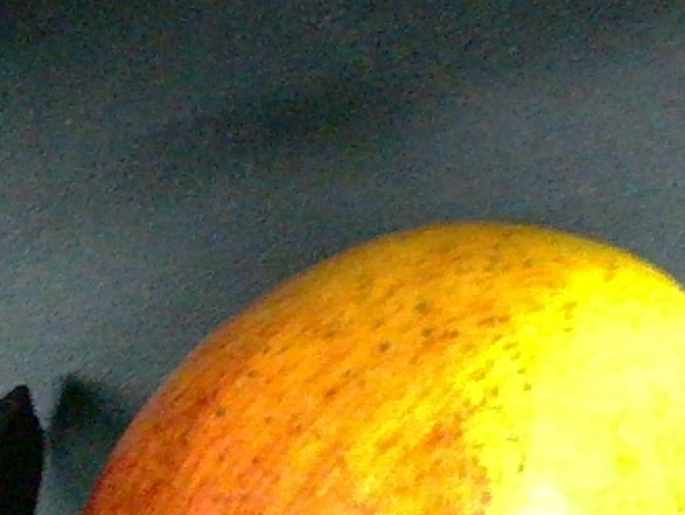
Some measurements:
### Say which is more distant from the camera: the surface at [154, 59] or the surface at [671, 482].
surface at [154, 59]

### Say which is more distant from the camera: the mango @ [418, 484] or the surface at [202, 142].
surface at [202, 142]

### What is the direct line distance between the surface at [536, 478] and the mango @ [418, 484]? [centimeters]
0.9

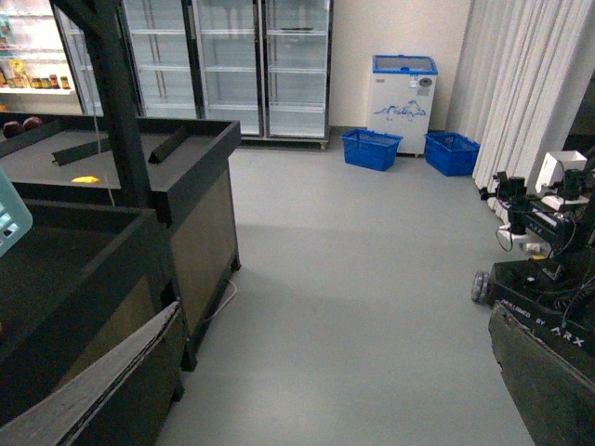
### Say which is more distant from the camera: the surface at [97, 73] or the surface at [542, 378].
surface at [97, 73]

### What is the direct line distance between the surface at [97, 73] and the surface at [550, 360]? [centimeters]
89.2

